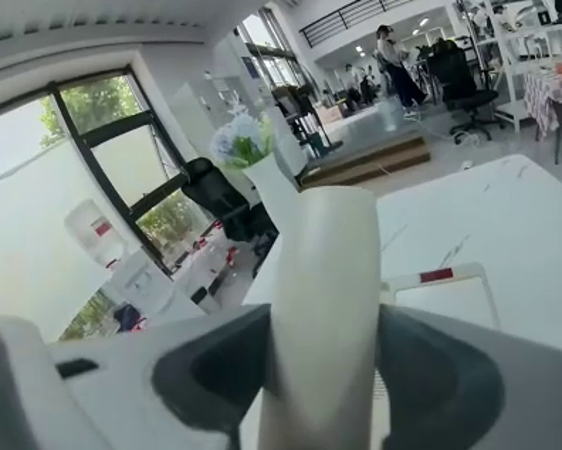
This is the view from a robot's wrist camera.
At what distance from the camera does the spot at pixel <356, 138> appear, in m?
about 3.24m
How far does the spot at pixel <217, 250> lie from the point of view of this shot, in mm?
about 2179mm
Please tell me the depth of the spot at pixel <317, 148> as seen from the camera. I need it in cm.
about 359cm
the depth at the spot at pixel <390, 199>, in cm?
about 48cm
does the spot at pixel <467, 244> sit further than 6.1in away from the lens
yes
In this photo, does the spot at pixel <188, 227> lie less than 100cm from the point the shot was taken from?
no
